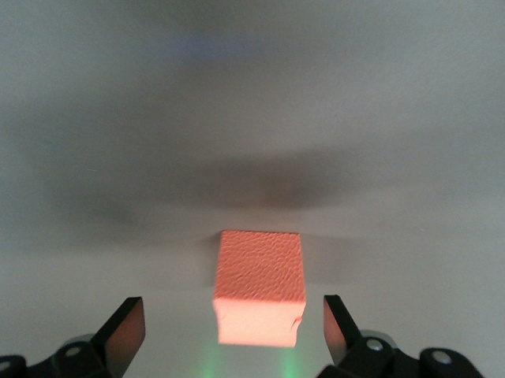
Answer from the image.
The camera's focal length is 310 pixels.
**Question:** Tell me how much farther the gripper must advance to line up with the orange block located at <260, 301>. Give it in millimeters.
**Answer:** Close to 41 millimeters.

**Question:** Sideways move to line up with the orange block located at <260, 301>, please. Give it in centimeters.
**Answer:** 1.5 centimeters to the right, roughly.

